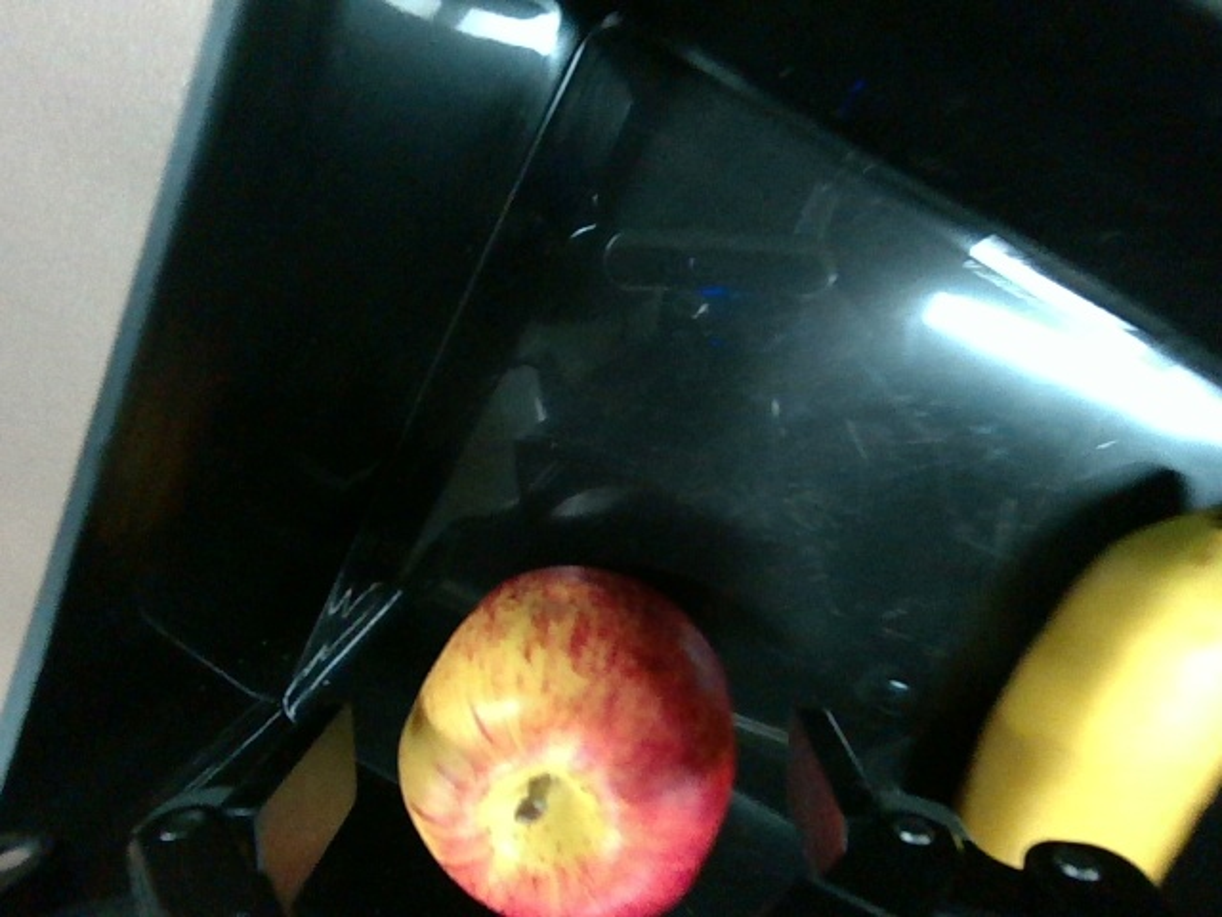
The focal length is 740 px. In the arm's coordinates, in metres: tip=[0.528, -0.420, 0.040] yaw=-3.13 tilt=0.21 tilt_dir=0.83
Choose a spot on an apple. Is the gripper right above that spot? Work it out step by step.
Apple: pixel (566, 746)
Where the gripper would land: (570, 746)
Offset right in the picture ≈ 0.004 m
Offset up in the picture ≈ 0.015 m
Picture right, in the arm's axes = (cos(yaw), sin(yaw)) = (cos(-3.13), sin(-3.13)) = (-1.000, -0.012)
Picture up, in the arm's axes = (-sin(yaw), cos(yaw)) = (0.012, -1.000)
Move = offset right × picture right + offset up × picture up = 0.004 × (-1.000, -0.012) + 0.015 × (0.012, -1.000) = (-0.004, -0.015) m
New position = tip + move = (0.528, -0.420) + (-0.004, -0.015) = (0.524, -0.435) m
Distance to move = √((-0.004)² + (-0.015)²) = 0.016 m
Lined up (within 0.02 m)? 0.016 < 0.02, so yes
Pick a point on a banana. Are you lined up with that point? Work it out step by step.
Banana: pixel (1100, 740)
Where the gripper would land: (570, 746)
Offset right in the picture ≈ 0.112 m
Offset up in the picture ≈ 0.005 m
Picture right, in the arm's axes = (cos(yaw), sin(yaw)) = (cos(-3.13), sin(-3.13)) = (-1.000, -0.012)
Picture up, in the arm's axes = (-sin(yaw), cos(yaw)) = (0.012, -1.000)
Move = offset right × picture right + offset up × picture up = 0.112 × (-1.000, -0.012) + 0.005 × (0.012, -1.000) = (-0.112, -0.006) m
New position = tip + move = (0.528, -0.420) + (-0.112, -0.006) = (0.416, -0.426) m
Distance to move = √((-0.112)² + (-0.006)²) = 0.112 m
Lined up (within 0.02 m)? 0.112 ≥ 0.02, so no
